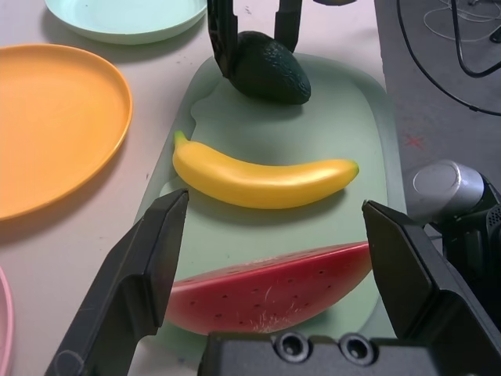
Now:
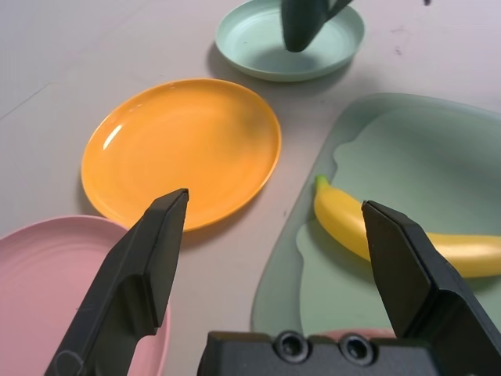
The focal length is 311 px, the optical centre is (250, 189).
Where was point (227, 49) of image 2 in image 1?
[63, 13]
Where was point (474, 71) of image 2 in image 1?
[310, 28]
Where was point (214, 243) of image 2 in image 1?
[69, 218]
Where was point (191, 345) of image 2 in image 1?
[51, 331]
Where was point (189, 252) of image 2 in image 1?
[39, 234]
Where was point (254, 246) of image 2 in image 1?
[116, 213]
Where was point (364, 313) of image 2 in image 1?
[232, 252]
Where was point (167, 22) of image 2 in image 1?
out of view
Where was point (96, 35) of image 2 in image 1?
out of view
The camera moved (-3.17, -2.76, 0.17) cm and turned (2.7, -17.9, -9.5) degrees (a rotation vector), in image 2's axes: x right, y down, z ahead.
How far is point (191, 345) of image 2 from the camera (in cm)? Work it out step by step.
In image 1: (51, 331)
Lens distortion: small
Without the rotation = (51, 331) rotated by (-2.7, 17.9, 9.5) degrees = (147, 304)
Disparity in x = 147 - 191 = -44 px
Pixels from centre = 147 - 250 = -103 px
Depth = (focal length · move right - pixels from centre · move ahead) / disparity = (311 · (-3.17) - (-103) · 0.17) / (-44) = (-985.87 - (-17.51)) / (-44) = -968.36 / (-44) = 22.0 cm
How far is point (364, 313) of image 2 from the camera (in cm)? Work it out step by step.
In image 1: (232, 252)
Lens distortion: small
Without the rotation = (232, 252) rotated by (-2.7, 17.9, 9.5) degrees = (319, 274)
Disparity in x = 319 - 364 = -45 px
Pixels from centre = 319 - 250 = 69 px
Depth = (focal length · move right - pixels from centre · move ahead) / disparity = (311 · (-3.17) - 69 · 0.17) / (-45) = (-985.87 - 11.73) / (-45) = -997.6 / (-45) = 22.2 cm
